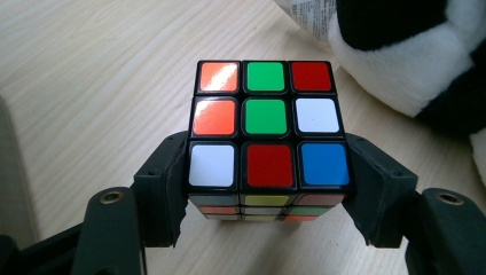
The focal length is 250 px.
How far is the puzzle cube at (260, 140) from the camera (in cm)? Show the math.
Physical size ~ 5.3 cm
Edge pixels: (187, 140), (344, 140)
Apparent size = 344 - 187 = 157 px
Distance = focal length * physical size / apparent size = 250 * 5.3 / 157 = 8.4 cm
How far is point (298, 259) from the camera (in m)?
0.130
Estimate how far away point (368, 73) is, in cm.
13.7
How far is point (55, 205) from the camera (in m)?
0.149
